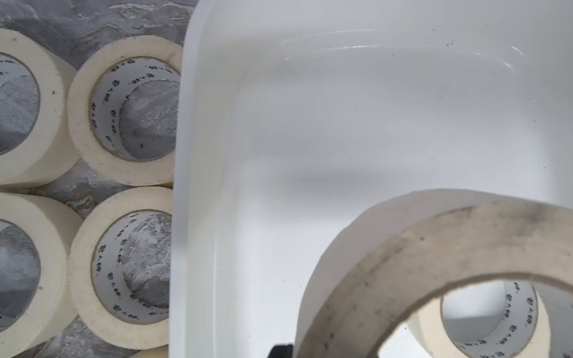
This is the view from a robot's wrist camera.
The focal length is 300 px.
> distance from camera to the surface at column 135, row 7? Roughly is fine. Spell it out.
Thirty-one centimetres
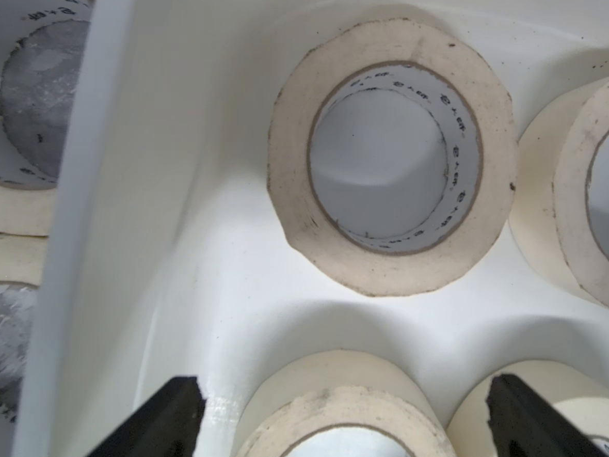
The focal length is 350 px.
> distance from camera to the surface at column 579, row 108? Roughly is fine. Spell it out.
Fifteen centimetres
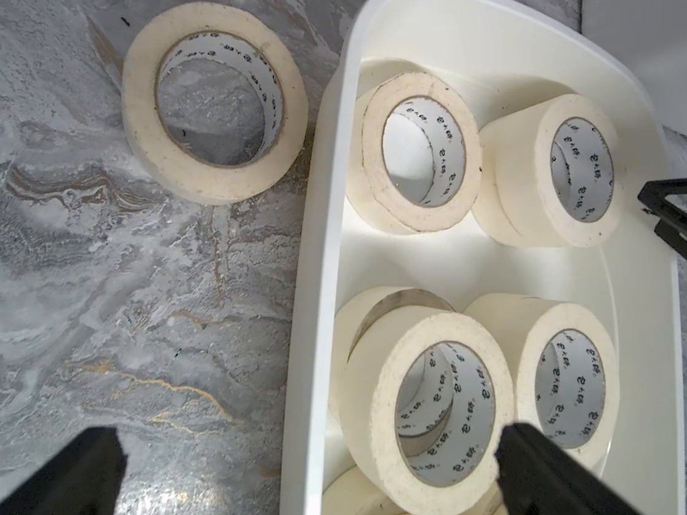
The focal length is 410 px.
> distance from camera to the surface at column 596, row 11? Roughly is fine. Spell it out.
Forty-five centimetres
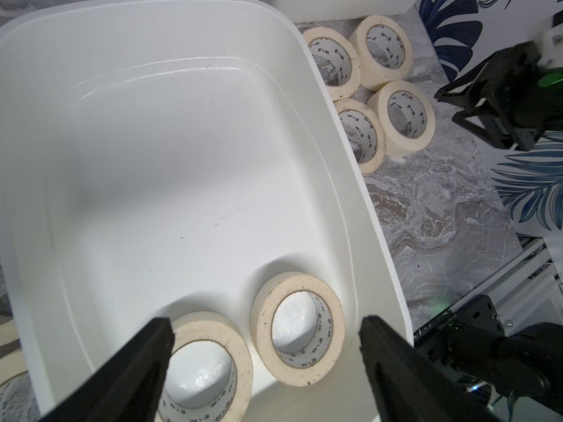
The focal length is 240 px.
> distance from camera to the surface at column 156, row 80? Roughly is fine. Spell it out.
Thirty centimetres
